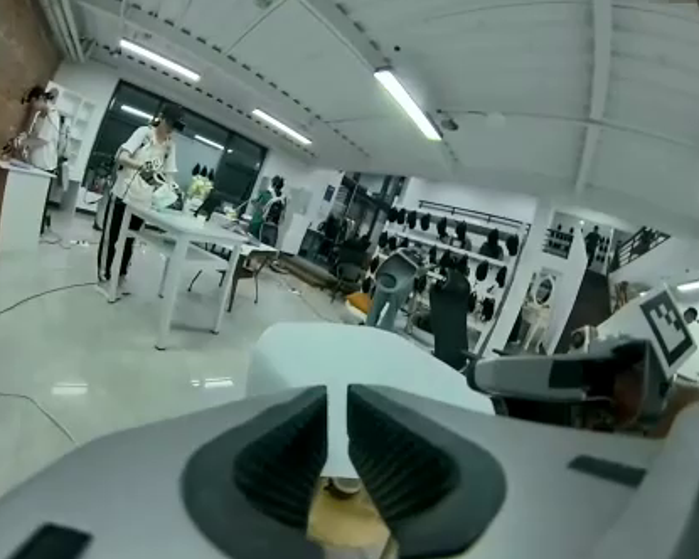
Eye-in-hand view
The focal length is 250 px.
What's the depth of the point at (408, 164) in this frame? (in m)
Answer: 4.47 m
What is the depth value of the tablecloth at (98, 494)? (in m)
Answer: not found
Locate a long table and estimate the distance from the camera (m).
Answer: (199, 236), 1.31 m
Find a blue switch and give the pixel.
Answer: not in view
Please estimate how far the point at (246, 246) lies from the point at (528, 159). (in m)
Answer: 3.63 m
